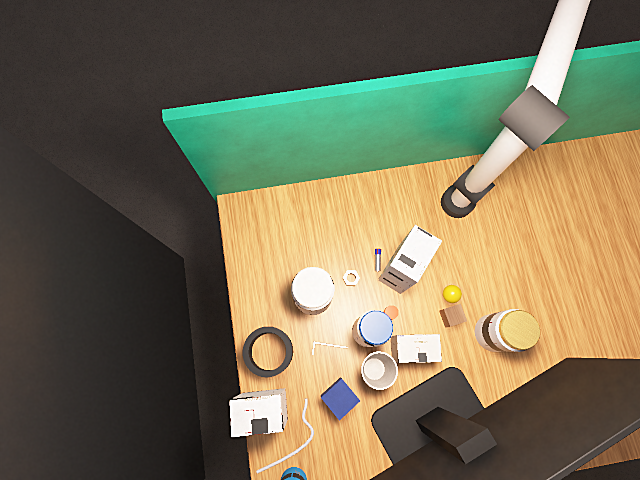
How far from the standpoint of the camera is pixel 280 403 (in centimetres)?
77.9

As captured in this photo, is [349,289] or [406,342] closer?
[406,342]

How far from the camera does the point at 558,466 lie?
0.50 m

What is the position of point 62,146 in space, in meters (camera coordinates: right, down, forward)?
(-0.992, -0.360, 1.711)

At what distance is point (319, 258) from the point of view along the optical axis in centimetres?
99.7

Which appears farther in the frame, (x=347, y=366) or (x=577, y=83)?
(x=347, y=366)

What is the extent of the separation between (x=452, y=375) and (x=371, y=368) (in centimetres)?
16.9

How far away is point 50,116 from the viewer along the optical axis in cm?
174.2

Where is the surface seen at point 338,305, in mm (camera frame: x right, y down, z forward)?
(40, 143, 971)

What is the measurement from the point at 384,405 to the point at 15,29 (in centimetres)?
206.3

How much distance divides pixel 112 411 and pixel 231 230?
1.433ft

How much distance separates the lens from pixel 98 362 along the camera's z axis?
0.85m

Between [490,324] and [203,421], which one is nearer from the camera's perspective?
[490,324]

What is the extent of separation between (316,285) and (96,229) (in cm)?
48.7

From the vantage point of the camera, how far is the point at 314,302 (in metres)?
0.83

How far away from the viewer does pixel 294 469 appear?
0.87 metres

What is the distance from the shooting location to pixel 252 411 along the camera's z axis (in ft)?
2.54
